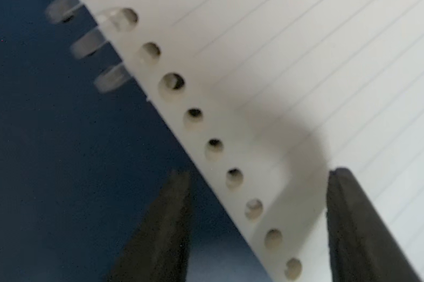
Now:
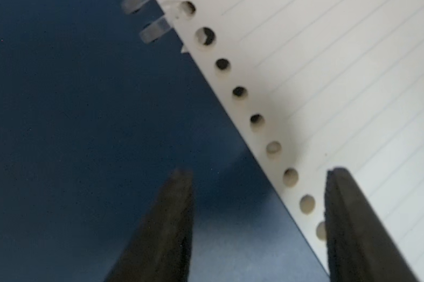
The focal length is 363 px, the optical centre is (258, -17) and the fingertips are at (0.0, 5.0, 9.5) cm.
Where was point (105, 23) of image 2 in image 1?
[55, 71]
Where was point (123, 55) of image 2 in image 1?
[78, 107]
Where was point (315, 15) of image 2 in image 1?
[299, 50]
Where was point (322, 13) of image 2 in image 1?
[306, 48]
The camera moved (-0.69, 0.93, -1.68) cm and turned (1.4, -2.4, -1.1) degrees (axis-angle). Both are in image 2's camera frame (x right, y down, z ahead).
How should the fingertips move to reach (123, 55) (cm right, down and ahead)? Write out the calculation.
Match in image 1: (78, 107)
Lens distortion: small
Corrected for the turn = (78, 107) rotated by (-1.4, 2.4, 1.1) degrees = (93, 111)
Parallax in y = 111 − 55 = 56 px
Pixels from centre = 111 − (-17) = 128 px
Depth = (focal length × move down − pixels from centre × move ahead) ÷ parallax = (363 × 0.93 − 128 × (-1.68)) ÷ 56 = (337.59 − (-215.04)) ÷ 56 = 552.63 ÷ 56 = 9.9 cm
Right of the camera ≈ -3.7 cm
Down from the camera ≈ 1.8 cm
Offset = (right, down, depth) − fingertips = (-3.7, 1.8, 9.9) − (0.0, 5.0, 9.5) = (-3.7, -3.2, 0.4) cm
Between the fingers? no
